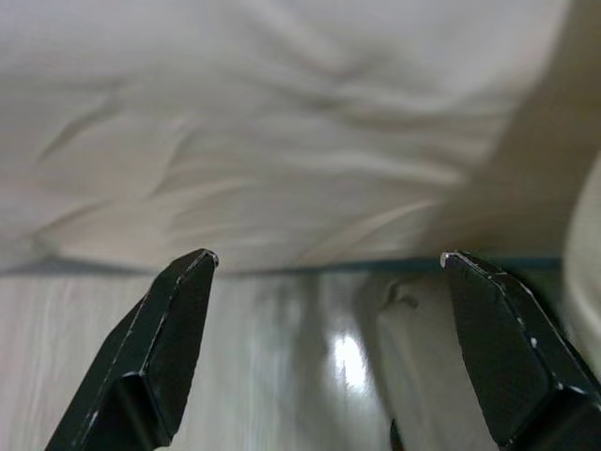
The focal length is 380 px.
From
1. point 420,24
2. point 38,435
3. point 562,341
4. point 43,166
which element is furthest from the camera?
point 38,435

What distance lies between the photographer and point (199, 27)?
117 mm

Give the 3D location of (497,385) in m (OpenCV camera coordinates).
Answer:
(0.041, 0.035, 0.080)

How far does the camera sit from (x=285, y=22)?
11.4cm

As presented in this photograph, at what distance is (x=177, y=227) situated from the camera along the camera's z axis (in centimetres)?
24.7

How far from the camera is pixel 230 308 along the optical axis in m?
0.518

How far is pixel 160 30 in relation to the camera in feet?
0.389

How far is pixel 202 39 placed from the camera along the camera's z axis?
0.395 feet

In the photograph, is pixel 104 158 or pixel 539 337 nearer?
pixel 539 337

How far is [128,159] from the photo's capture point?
0.179 m

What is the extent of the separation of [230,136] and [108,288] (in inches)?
18.27

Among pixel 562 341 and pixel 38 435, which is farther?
pixel 38 435

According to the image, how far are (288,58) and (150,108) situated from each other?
5.9 cm

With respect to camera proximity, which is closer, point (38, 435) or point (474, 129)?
point (474, 129)

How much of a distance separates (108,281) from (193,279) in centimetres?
50.9

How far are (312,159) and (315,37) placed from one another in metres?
0.063

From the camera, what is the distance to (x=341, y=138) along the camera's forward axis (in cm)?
15.9

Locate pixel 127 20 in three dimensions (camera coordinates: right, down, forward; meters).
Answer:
(-0.054, -0.061, 0.116)

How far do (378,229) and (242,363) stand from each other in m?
0.332

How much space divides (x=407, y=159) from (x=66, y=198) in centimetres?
18.9

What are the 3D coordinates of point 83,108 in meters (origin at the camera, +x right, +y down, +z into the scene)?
(-0.087, -0.044, 0.149)

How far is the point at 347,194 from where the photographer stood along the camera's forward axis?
20.5 cm

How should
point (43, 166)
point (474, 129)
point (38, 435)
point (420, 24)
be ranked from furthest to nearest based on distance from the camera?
point (38, 435) → point (43, 166) → point (474, 129) → point (420, 24)
